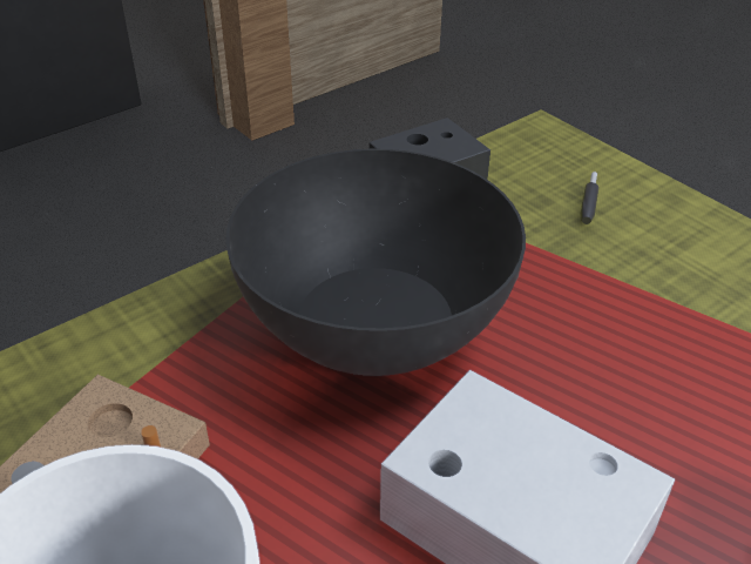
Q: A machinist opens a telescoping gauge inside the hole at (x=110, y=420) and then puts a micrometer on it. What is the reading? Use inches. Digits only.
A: 0.8
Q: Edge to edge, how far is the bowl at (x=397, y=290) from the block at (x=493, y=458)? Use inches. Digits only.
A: 0.5
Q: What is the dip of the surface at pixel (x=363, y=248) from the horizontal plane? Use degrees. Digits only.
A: 49
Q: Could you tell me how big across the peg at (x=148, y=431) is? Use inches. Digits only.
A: 0.3
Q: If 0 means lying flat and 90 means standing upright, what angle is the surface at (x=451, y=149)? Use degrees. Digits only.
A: 0
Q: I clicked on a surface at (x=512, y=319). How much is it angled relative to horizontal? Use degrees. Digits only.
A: 0
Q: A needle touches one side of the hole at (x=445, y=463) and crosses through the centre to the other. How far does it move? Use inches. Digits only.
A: 0.6
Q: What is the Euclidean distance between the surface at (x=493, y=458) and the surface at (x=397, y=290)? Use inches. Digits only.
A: 5.9
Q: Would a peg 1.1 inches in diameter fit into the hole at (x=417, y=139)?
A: no
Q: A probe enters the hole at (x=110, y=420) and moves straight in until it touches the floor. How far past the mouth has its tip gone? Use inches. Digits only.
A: 0.2
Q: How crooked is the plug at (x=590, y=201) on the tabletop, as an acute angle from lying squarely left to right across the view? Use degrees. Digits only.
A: 74
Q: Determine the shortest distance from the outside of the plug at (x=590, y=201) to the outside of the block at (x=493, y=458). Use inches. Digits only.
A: 7.4
